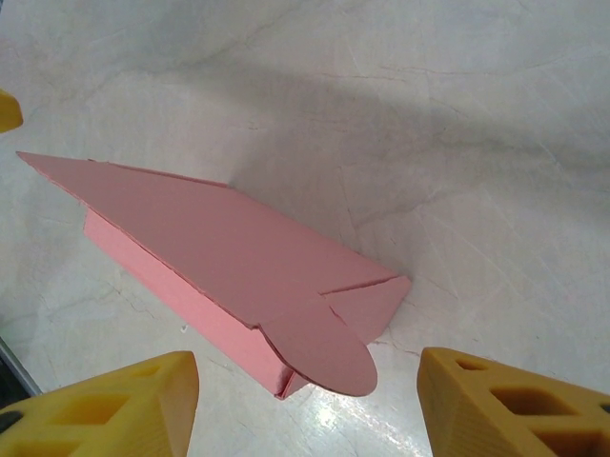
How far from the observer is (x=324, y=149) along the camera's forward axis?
252 mm

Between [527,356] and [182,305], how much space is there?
0.554ft

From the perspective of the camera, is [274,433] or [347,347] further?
[274,433]

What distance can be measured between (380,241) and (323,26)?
0.514 feet

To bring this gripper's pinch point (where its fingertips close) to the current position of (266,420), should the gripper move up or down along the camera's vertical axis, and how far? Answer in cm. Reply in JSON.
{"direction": "down", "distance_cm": 9.7}

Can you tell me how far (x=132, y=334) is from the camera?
1.095 feet

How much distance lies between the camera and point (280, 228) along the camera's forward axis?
22.0 cm

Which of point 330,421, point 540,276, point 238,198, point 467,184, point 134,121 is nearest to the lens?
point 540,276

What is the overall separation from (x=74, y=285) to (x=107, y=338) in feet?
0.249

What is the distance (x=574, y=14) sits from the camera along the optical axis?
0.188 metres

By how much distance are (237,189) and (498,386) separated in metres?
0.240

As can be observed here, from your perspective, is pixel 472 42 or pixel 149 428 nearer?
pixel 149 428

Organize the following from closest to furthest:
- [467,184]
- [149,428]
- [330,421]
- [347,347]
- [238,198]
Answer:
[149,428] → [347,347] → [467,184] → [330,421] → [238,198]

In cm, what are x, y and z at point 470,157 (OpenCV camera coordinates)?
(9.4, -4.0, 20.6)

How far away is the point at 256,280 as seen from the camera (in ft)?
0.421

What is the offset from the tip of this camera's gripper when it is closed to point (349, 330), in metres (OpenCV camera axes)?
(0.015, -0.001, 0.033)

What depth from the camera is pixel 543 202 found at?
0.187 metres

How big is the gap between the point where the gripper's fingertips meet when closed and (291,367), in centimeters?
0.4

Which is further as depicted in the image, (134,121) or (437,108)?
(134,121)

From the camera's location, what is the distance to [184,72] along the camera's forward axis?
0.327 meters

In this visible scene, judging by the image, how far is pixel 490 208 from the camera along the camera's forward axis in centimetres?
19.9

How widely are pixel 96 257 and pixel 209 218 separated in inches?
9.60

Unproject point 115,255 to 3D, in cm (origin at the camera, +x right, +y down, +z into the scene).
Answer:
(-9.3, 1.3, 18.8)

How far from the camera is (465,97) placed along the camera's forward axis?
210mm

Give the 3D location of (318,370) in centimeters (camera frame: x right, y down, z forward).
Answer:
(0.5, 3.8, 10.0)

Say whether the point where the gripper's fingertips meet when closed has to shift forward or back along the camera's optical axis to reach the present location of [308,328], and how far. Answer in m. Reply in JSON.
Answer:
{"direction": "forward", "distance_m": 0.019}

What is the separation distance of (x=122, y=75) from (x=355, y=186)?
282 mm
